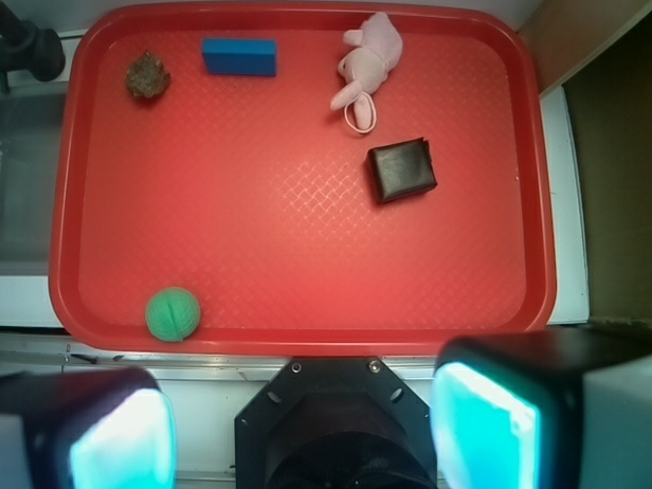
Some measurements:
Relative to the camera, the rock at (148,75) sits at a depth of 30cm.
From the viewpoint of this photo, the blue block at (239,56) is 31cm away.
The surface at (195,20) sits 32cm from the camera.
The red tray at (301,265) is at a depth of 31cm.
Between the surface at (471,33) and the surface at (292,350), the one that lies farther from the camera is the surface at (471,33).
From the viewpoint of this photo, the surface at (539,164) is 32cm away.
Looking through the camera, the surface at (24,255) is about 30cm away.
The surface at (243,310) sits 30cm from the camera.
